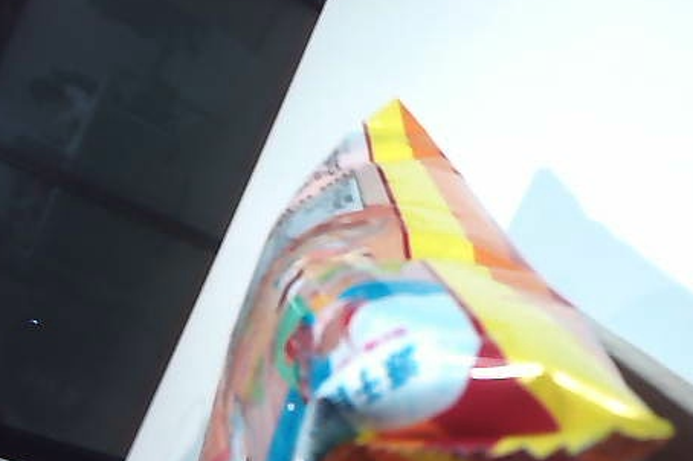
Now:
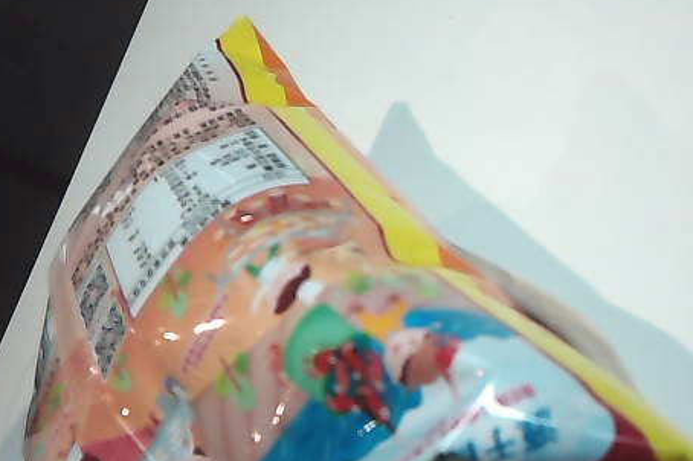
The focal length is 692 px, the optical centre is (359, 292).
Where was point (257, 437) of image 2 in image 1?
moved
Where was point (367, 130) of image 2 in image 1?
[512, 192]
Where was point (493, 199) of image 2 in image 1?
[652, 261]
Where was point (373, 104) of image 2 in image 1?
[517, 167]
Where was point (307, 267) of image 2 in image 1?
moved
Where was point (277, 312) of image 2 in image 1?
moved
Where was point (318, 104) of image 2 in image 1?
[460, 167]
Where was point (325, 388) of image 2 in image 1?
moved
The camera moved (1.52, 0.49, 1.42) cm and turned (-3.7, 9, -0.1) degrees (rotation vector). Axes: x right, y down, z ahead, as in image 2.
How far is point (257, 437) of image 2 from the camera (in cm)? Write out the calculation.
Same point in image 1: it moved, so can't triangulate
Depth ≈ 10.6 cm
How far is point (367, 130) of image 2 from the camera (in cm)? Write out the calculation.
Same point in image 1: (512, 192)
Lens distortion: small
Corrected for the turn = (512, 192) rotated by (3.7, -9, 0.1) degrees = (402, 149)
Parallax in x = 402 - 367 = 35 px
Pixels from centre = 402 - 359 = 43 px
Depth = (focal length * move right - pixels from centre * move ahead) / parallax = (692 * 1.52 - 43 * 1.42) / 35 = (1051.84 - 61.06) / 35 = 990.78 / 35 = 28.3 cm
